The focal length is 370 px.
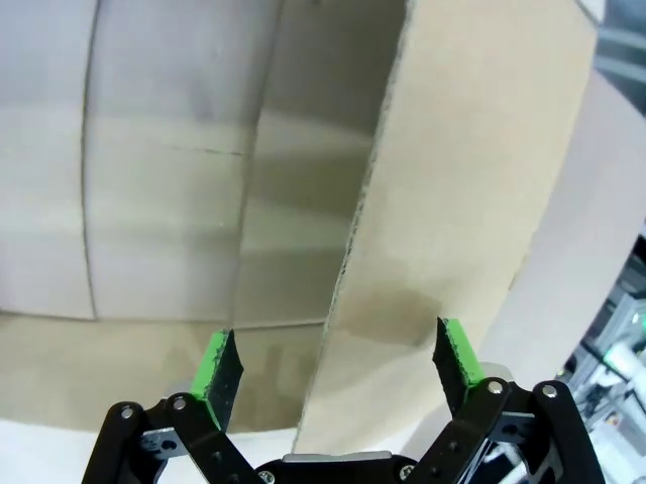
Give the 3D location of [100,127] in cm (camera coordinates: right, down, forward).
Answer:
(-12.0, -6.6, 16.5)

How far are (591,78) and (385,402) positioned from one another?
13.31 inches

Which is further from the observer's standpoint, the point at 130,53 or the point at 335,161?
the point at 335,161

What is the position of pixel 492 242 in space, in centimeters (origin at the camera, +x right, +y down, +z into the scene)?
(6.8, -0.3, 13.8)

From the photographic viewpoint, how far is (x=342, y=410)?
0.148 metres

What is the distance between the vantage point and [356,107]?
20.4 centimetres

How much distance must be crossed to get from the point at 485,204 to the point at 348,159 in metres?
0.112

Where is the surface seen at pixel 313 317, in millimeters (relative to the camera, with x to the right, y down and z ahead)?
(-8, 50, 272)

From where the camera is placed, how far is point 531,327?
41.6cm

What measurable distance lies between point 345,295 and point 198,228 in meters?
0.130

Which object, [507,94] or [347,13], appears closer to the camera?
[507,94]

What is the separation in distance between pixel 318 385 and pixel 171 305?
142 millimetres

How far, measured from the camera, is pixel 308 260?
0.247 m

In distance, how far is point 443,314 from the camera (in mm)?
147

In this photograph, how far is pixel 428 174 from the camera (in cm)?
10.6

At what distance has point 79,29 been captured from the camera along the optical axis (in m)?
0.134

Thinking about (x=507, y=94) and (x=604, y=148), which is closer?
(x=507, y=94)

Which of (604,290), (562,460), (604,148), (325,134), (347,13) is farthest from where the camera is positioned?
(604,290)

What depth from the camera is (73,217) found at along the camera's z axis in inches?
7.19

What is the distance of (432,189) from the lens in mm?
110

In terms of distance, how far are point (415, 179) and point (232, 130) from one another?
12.4 cm

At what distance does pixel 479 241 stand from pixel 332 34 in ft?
0.443

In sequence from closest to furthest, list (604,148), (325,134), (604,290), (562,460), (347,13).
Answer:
(562,460), (347,13), (325,134), (604,148), (604,290)
